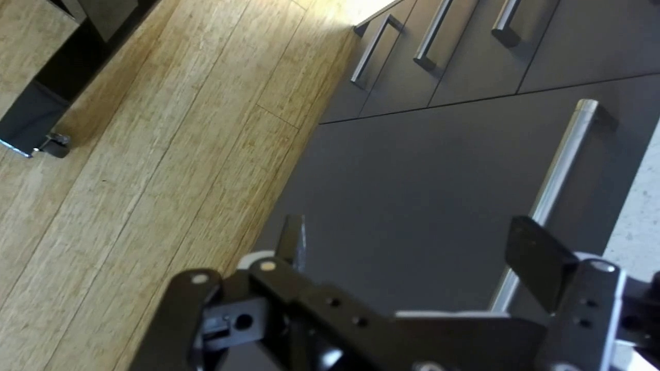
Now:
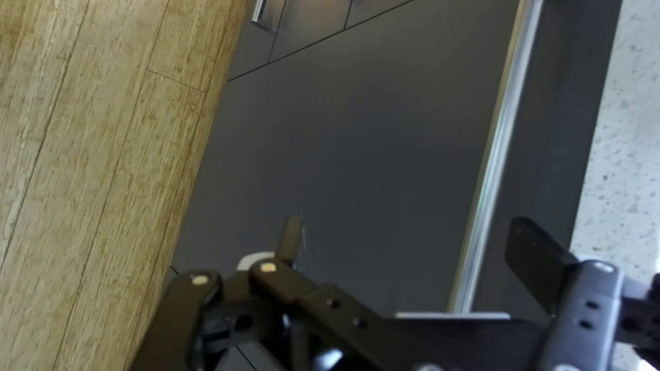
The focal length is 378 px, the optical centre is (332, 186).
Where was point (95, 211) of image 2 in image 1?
[191, 214]
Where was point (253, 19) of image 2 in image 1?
[352, 79]
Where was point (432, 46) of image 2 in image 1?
[498, 141]
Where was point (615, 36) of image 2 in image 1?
[639, 176]
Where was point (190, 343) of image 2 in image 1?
on the gripper
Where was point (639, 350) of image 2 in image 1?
on the gripper
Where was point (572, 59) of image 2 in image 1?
[604, 184]
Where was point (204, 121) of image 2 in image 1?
[292, 154]
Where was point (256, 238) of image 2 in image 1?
[319, 268]
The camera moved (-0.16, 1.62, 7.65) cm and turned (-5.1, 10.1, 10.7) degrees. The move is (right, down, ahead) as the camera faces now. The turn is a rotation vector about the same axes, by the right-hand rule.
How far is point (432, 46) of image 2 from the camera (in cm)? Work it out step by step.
Same point in image 1: (498, 141)
Lens distortion: small
With the camera's turn undone = (498, 141) rotated by (5.1, -10.1, -10.7) degrees = (412, 87)
Shift in y = 87 - 46 = 41 px
Pixels from centre = 87 - 186 = -99 px
Depth = (focal length * move down - pixels from centre * move ahead) / shift = (378 * 1.62 - (-99) * 7.65) / 41 = (612.36 - (-757.35)) / 41 = 1369.71 / 41 = 33.4 cm
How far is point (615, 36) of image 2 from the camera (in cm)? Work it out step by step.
Same point in image 1: (639, 176)
Lens distortion: small
With the camera's turn undone = (639, 176) rotated by (5.1, -10.1, -10.7) degrees = (535, 100)
Shift in x = 535 - 615 = -80 px
Pixels from centre = 535 - 332 = 203 px
Depth = (focal length * move right - pixels from centre * move ahead) / shift = (378 * (-0.16) - 203 * 7.65) / (-80) = (-60.48 - 1552.95) / (-80) = -1613.43 / (-80) = 20.2 cm
